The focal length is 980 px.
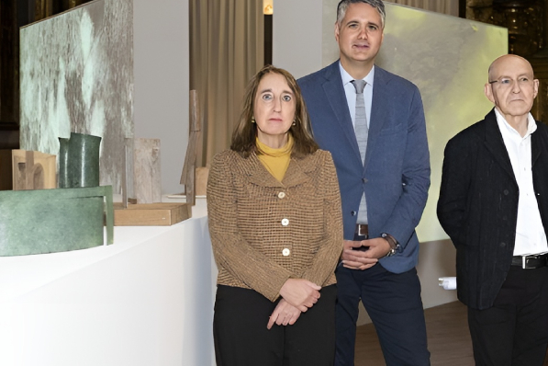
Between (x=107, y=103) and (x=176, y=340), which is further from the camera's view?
(x=107, y=103)

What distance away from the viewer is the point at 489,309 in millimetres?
2983

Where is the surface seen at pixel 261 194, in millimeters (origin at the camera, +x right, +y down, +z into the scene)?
(-35, 32, 2763)

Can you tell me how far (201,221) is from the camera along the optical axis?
10.2ft

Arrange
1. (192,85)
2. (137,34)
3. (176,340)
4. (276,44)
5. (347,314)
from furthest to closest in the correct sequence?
1. (192,85)
2. (276,44)
3. (137,34)
4. (347,314)
5. (176,340)

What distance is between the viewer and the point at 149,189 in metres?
2.93

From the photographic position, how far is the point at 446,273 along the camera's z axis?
25.1 feet

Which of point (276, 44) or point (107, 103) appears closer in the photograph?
point (107, 103)

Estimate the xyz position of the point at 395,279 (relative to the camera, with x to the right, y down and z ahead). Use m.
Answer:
(0.39, 0.30, 3.09)

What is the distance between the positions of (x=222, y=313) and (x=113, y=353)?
2.42 feet

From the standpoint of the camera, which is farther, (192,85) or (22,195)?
(192,85)

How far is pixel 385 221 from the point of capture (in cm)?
314

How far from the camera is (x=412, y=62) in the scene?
6568 mm

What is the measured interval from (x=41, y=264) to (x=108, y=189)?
440 mm

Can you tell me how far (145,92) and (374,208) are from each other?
1.45m

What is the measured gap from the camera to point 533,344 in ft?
10.1

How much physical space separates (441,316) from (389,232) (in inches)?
156

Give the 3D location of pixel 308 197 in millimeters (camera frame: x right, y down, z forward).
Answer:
(101, 41, 2792)

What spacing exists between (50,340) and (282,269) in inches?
46.2

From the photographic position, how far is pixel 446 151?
3219 mm

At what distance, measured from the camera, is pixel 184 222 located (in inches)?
116

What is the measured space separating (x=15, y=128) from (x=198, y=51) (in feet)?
7.53

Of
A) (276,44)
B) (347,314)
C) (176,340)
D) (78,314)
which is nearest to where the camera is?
(78,314)
